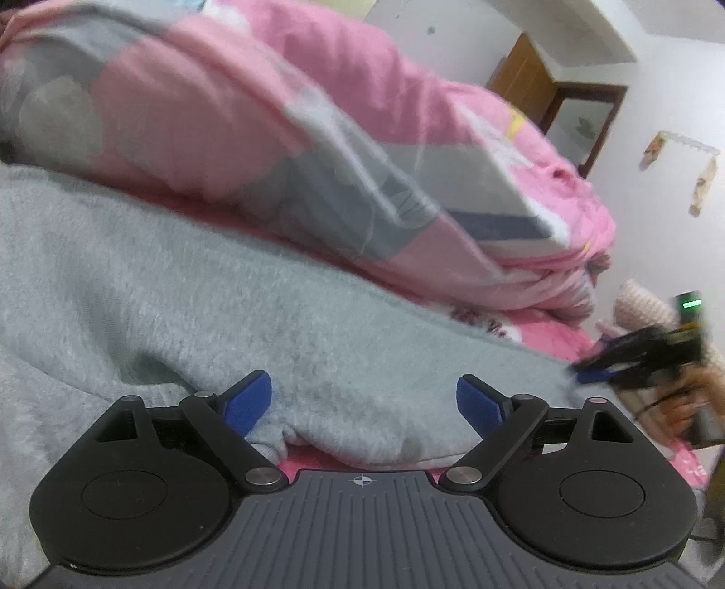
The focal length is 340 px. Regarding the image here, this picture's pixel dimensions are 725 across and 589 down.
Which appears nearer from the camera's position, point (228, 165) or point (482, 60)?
point (228, 165)

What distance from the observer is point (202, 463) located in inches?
2.49

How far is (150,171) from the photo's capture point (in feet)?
0.83

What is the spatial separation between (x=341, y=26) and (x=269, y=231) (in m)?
0.23

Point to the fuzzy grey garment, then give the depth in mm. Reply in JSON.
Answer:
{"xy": [236, 290], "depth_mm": 217}

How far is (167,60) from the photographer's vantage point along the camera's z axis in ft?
0.63

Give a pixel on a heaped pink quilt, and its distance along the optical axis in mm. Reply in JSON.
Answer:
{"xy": [281, 113], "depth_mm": 251}

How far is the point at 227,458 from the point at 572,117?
3303mm

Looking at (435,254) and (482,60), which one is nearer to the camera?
(435,254)

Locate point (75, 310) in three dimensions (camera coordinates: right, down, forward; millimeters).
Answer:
(-142, 6, 121)

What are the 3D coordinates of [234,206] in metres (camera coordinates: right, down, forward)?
(-0.133, -0.093, 0.318)

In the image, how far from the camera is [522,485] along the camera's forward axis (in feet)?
0.19

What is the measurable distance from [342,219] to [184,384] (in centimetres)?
22.5

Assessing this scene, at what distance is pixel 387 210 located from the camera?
32.4 centimetres

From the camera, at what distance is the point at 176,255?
0.21 m

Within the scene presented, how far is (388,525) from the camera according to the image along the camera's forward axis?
5.1cm

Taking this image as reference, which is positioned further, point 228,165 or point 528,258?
point 528,258

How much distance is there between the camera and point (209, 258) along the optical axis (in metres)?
0.23

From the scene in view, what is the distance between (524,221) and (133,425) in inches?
16.35
